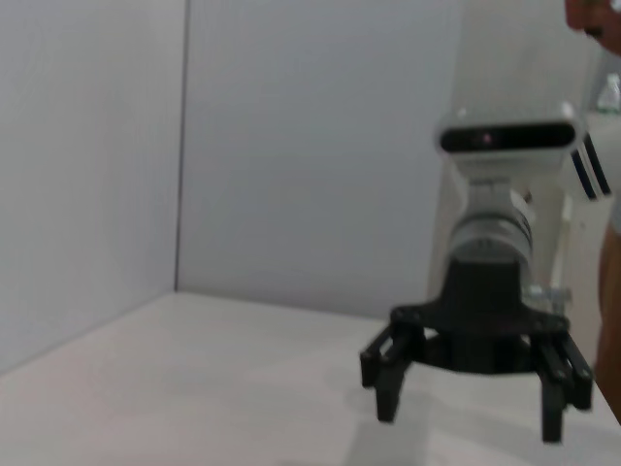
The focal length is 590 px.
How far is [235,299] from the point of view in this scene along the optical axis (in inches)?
35.62

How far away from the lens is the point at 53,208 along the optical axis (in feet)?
2.070

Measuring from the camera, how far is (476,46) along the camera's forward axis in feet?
5.139

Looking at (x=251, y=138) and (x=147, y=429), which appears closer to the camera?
(x=147, y=429)

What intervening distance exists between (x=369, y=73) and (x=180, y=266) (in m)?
0.404

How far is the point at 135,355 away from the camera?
653mm

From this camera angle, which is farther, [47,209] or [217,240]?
[217,240]

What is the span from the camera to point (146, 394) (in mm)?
566

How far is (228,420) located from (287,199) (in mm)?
411

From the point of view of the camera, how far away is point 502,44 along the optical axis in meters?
1.559

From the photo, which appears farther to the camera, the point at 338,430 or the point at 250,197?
the point at 250,197

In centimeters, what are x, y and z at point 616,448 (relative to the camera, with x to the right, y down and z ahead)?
(28.0, 19.0, 53.3)

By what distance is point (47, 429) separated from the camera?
1.638 ft

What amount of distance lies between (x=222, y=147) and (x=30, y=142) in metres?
0.327

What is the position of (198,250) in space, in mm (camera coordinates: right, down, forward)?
(-162, 23, 910)

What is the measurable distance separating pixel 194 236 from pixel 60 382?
363 millimetres

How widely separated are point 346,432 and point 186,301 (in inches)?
15.60

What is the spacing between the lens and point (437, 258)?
0.858 meters

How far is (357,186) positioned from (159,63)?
12.59 inches

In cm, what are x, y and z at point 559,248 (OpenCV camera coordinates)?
(74.1, 3.6, 173.1)

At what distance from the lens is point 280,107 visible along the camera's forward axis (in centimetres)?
84.7
